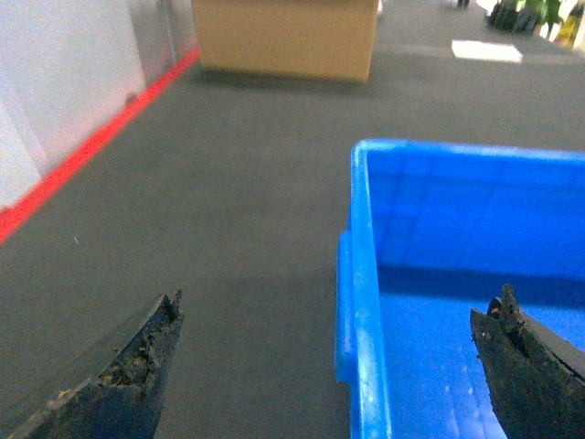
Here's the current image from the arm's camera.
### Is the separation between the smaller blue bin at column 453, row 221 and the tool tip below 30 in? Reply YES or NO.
YES

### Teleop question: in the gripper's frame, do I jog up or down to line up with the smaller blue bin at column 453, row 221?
down

